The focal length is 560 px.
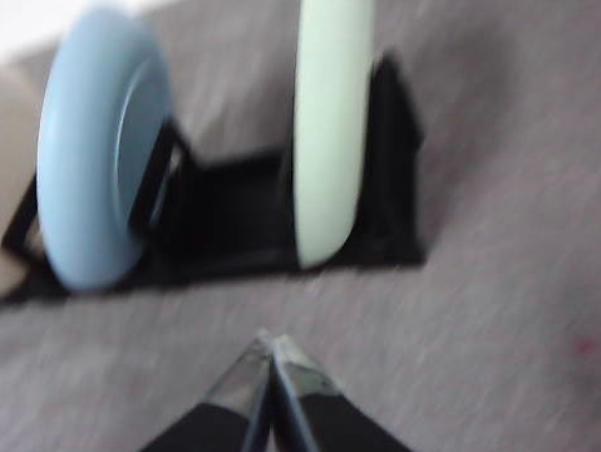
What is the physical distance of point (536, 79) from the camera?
407 millimetres

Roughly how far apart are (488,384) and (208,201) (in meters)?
0.259

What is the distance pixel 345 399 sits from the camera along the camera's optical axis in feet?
0.316

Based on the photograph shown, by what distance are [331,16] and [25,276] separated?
1.177ft

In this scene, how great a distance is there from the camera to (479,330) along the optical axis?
317 millimetres

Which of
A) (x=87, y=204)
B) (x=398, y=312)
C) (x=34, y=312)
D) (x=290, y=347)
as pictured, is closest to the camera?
(x=290, y=347)

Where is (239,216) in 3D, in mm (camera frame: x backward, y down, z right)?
(-440, -7, -48)

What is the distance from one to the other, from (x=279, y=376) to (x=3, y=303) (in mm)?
459

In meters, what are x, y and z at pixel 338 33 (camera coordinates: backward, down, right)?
(-0.238, -0.080, 0.015)

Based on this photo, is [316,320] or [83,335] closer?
[316,320]

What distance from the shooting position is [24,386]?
0.428 meters

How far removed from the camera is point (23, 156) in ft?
1.542

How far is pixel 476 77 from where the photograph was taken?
0.431 m

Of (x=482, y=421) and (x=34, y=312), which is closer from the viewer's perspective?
(x=482, y=421)

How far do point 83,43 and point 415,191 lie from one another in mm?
227

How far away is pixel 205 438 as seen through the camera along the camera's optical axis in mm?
83

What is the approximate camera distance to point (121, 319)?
43.1cm

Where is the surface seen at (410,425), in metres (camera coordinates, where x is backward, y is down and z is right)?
(-0.301, 0.106, 0.058)

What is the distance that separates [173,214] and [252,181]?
0.069 m

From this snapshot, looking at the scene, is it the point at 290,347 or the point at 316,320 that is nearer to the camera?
the point at 290,347

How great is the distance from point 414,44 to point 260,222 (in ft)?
0.660

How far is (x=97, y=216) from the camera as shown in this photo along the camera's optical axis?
0.326 meters

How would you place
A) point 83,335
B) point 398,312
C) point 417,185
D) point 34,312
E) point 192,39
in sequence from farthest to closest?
point 192,39
point 34,312
point 83,335
point 417,185
point 398,312
